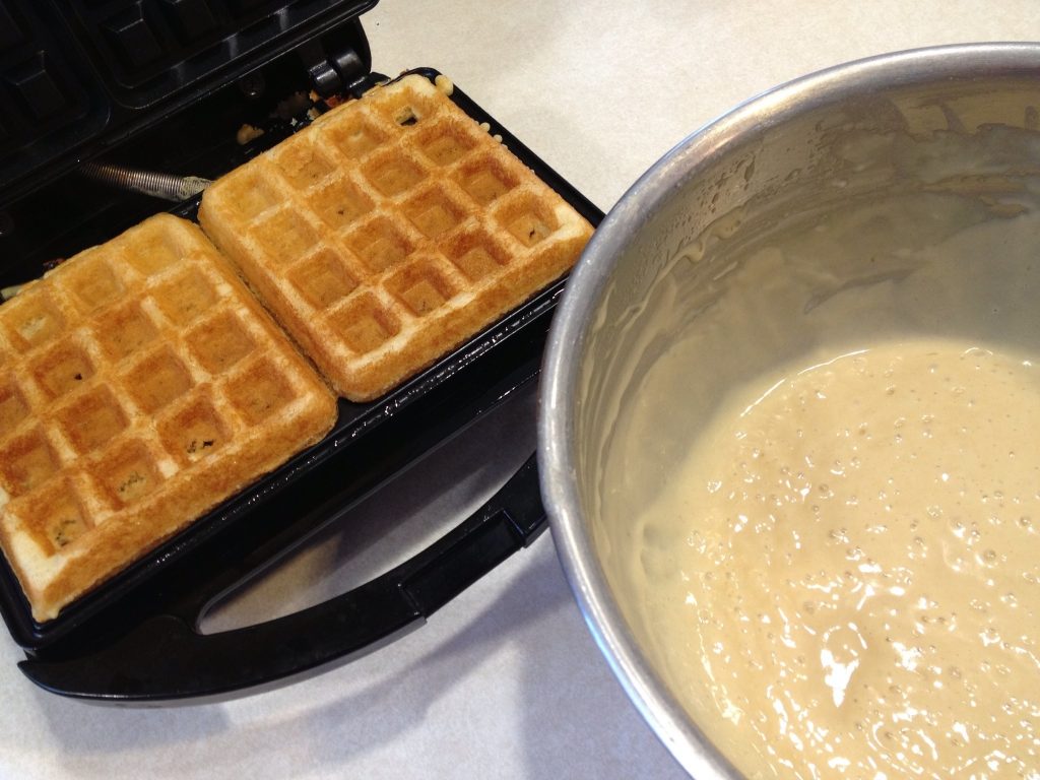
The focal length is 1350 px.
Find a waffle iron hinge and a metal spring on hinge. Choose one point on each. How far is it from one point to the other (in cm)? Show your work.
Waffle iron hinge: pixel (333, 67), depth ≈ 58.1 cm
Metal spring on hinge: pixel (145, 181), depth ≈ 56.3 cm
Gap in the image plane ≈ 9.2 cm
Depth gap = 58.1 - 56.3 = 1.8 cm
Straight-line distance = √(gap in the image plane² + depth gap²) = √(9.2² + 1.8²) = 9.4 cm
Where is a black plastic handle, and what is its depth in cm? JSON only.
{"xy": [302, 635], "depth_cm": 47.3}
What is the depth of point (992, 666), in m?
0.453
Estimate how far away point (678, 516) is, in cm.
48.3
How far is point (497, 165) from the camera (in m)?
0.551
